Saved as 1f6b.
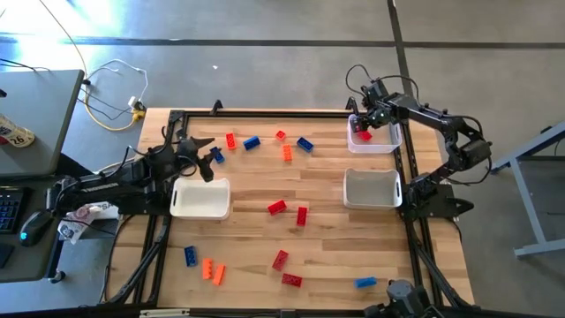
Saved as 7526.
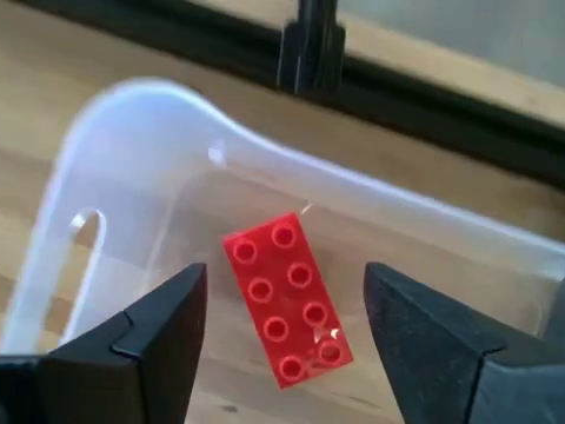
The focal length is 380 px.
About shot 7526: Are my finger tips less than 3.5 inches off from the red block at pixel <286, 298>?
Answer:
Yes
